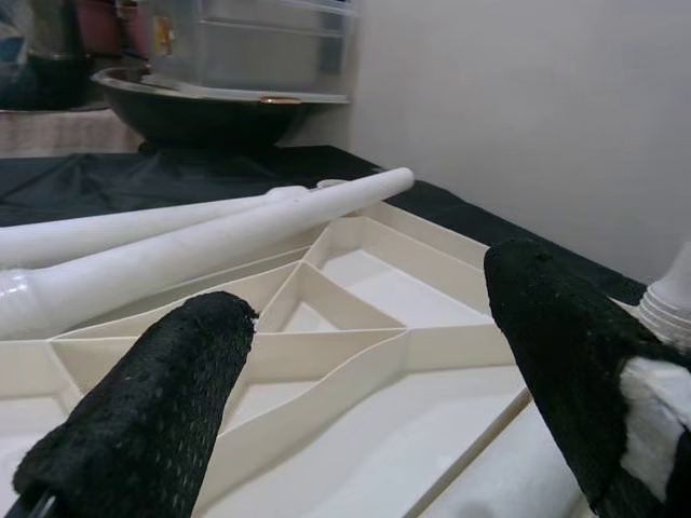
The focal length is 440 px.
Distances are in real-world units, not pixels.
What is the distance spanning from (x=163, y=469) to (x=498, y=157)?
57.8 cm

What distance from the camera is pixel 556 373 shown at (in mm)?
76

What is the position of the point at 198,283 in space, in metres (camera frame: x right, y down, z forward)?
(-0.106, 0.009, 0.301)

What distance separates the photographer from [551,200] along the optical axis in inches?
20.51

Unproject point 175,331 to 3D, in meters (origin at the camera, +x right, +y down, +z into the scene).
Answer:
(-0.030, 0.011, 0.075)

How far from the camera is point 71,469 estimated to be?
0.052 m

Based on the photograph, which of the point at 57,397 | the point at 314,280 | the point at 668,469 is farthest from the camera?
the point at 314,280

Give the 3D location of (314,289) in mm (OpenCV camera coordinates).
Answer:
(-25, 14, 317)

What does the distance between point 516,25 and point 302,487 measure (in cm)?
55.4

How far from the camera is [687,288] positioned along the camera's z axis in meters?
0.294

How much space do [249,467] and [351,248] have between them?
251 mm

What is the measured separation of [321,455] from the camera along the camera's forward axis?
0.205m

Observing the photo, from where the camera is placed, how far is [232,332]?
9.2 cm

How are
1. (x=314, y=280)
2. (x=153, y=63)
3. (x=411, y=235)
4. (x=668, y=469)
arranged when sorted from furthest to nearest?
(x=153, y=63) > (x=411, y=235) > (x=314, y=280) > (x=668, y=469)

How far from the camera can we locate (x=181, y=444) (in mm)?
66

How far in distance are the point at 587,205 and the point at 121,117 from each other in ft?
2.222

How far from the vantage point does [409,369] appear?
259mm

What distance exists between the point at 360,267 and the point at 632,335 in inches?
12.75

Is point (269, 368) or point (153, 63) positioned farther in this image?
point (153, 63)

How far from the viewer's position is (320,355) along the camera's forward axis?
0.809 feet

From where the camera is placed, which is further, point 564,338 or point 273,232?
point 273,232

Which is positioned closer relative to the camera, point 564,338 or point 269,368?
point 564,338

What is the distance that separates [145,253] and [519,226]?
1.490 feet
